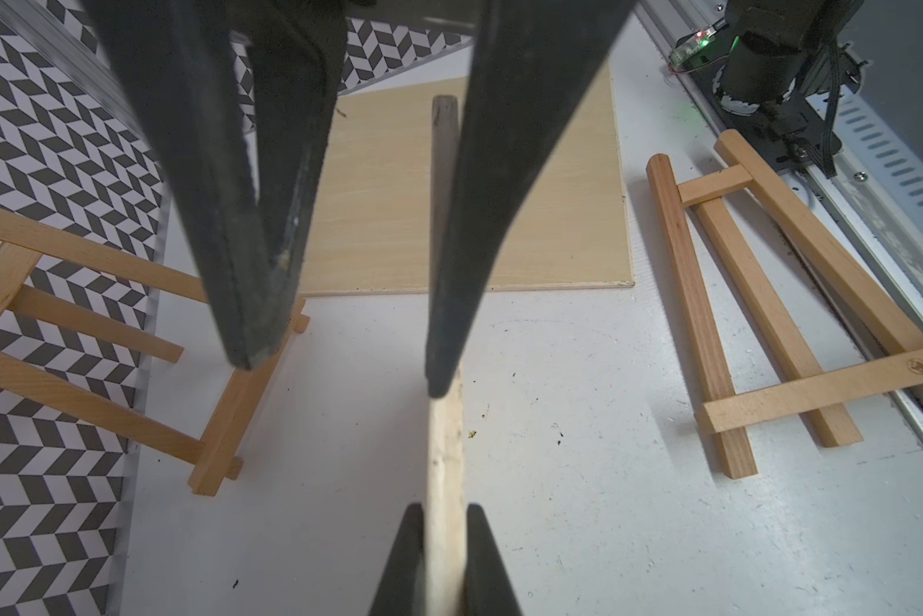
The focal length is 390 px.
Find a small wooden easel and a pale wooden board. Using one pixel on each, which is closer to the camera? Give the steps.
Small wooden easel: pixel (870, 378), depth ~ 27.6 cm
Pale wooden board: pixel (566, 247), depth ~ 39.3 cm
Comparison: 27.6 < 39.3
Closer: small wooden easel
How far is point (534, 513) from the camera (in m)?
0.316
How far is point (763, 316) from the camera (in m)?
0.319
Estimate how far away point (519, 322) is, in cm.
37.7
